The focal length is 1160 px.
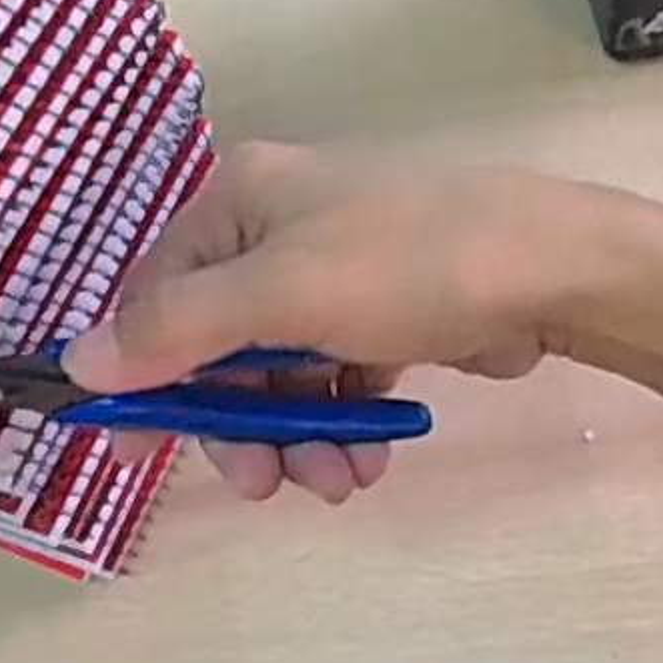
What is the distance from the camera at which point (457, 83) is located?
477 mm

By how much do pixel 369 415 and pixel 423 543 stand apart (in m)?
0.10

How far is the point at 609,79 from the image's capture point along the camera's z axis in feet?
1.52

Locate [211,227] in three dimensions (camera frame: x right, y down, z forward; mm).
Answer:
(-27, -24, 271)

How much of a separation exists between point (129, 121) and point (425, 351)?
0.13m

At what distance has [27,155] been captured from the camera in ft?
0.95

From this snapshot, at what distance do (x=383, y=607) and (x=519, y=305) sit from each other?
0.17m

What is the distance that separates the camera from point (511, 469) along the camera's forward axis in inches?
15.65

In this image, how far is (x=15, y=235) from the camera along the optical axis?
0.30 m

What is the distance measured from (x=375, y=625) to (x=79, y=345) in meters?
0.17

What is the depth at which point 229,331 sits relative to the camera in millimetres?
248

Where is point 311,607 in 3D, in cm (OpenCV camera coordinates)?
(-0.6, 9.0, 38.9)

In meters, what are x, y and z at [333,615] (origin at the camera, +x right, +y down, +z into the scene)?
(0.002, 0.092, 0.387)

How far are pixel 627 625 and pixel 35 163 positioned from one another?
0.759 feet

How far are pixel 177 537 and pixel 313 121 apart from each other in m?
0.18

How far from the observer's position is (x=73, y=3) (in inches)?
11.32

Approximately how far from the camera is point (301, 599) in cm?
39.0

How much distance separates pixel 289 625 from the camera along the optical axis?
15.27 inches
